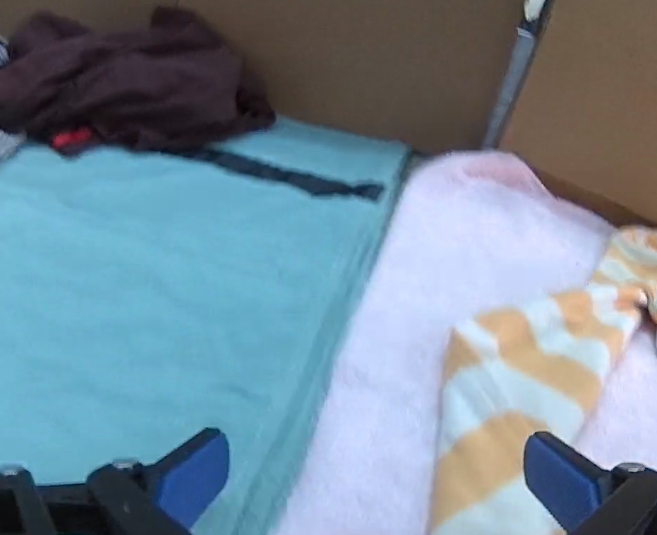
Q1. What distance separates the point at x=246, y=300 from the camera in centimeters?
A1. Around 25.7 cm

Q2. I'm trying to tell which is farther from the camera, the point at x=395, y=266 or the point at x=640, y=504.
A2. The point at x=395, y=266

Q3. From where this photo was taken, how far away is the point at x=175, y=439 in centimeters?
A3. Around 17.6 cm

